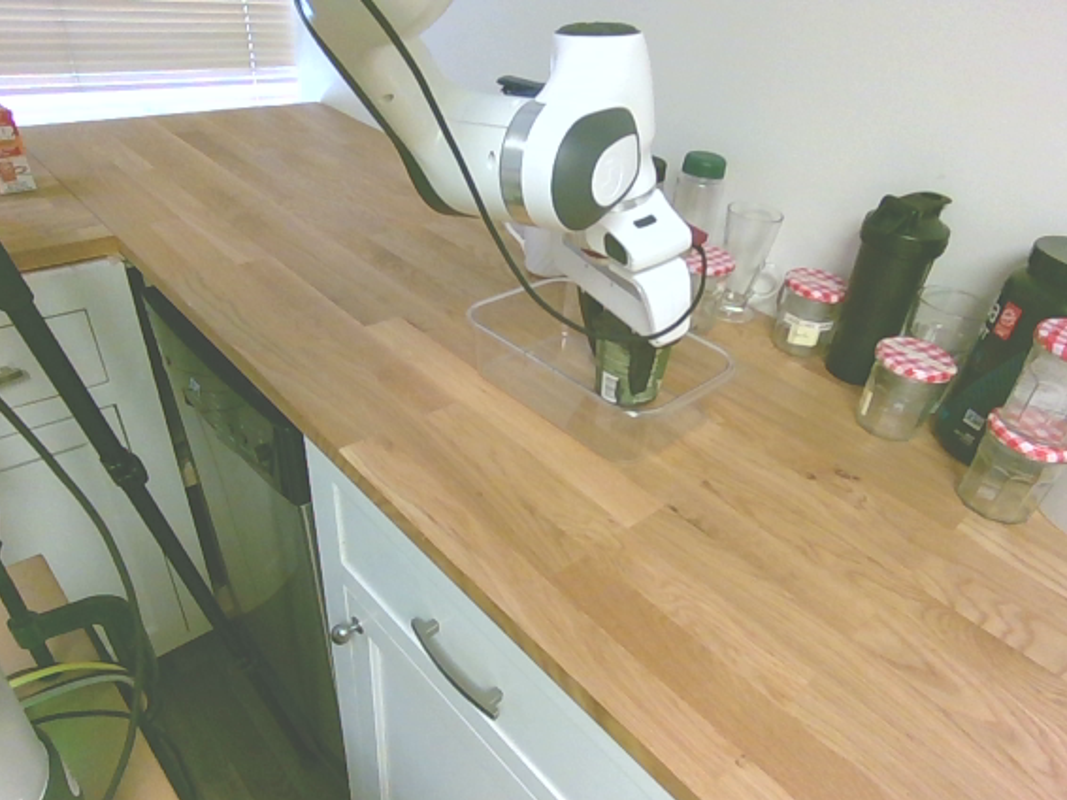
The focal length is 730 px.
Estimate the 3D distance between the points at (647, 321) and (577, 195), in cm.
16.5
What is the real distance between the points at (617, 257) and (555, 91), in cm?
14.8
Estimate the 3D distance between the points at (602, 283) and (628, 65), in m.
0.21
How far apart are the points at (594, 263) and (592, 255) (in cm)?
3.5
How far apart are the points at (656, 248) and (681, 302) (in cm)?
5.8
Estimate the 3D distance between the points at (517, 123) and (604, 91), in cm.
7.1
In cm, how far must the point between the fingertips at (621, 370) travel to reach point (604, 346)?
3.6
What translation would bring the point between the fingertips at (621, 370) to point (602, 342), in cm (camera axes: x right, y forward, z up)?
-2.0, 0.8, 3.2
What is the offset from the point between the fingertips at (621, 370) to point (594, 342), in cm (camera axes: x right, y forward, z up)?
-2.9, 0.3, 3.2
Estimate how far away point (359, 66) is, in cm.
47.1
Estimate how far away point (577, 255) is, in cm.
74.4
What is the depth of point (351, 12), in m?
0.38
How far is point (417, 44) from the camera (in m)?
0.51
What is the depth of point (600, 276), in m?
0.72
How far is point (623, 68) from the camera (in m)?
0.56
